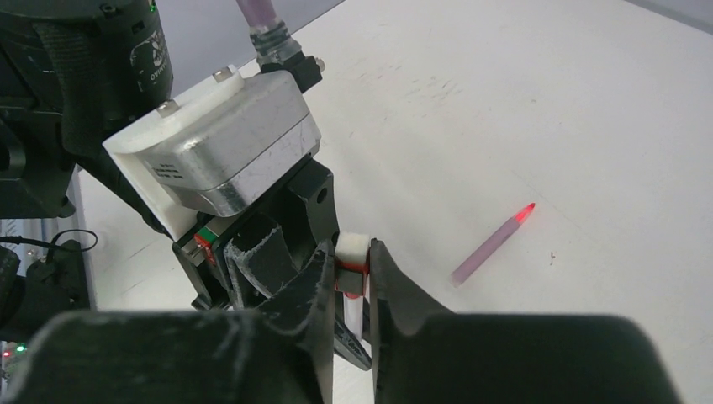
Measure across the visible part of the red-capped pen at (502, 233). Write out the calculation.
Real span ≈ 10.4 cm
Edges: (452, 283), (533, 203)
Span in the image = √((533 − 452)² + (283 − 203)²) = 114 px
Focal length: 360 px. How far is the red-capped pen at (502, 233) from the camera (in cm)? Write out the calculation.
Distance from the camera = focal length × real span ÷ span in the image = 360 × 10.4 ÷ 114 = 32.8 cm
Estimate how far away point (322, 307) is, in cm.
8.3
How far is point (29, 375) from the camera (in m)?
0.031
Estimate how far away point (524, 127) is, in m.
0.373
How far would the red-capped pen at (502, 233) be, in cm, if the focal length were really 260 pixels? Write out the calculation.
Distance from the camera = focal length × real span ÷ span in the image = 260 × 10.4 ÷ 114 = 23.7 cm
